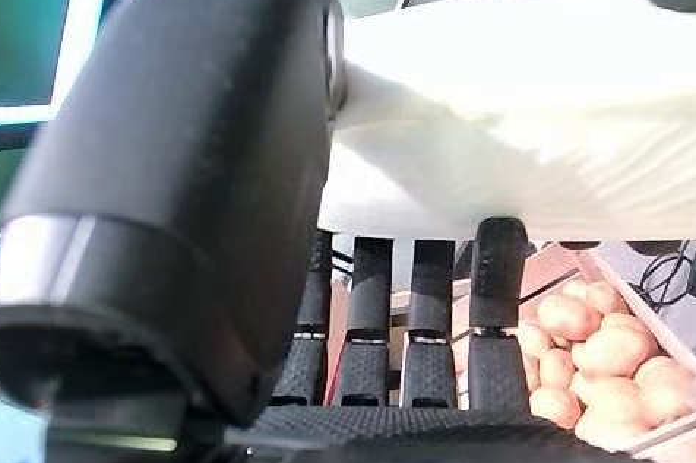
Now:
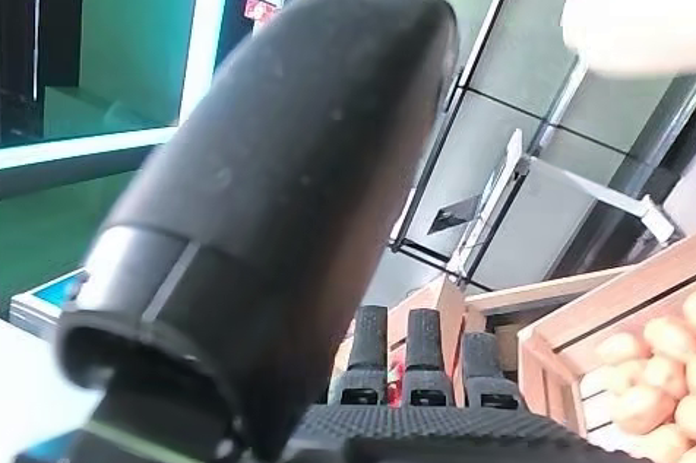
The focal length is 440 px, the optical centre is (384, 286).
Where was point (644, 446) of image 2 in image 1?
hidden
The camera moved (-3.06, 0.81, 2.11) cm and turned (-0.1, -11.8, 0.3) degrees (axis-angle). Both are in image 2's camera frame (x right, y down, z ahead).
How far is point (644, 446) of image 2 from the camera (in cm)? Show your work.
In image 1: hidden, so can't triangulate
Depth by eye ≈ 54.0 cm
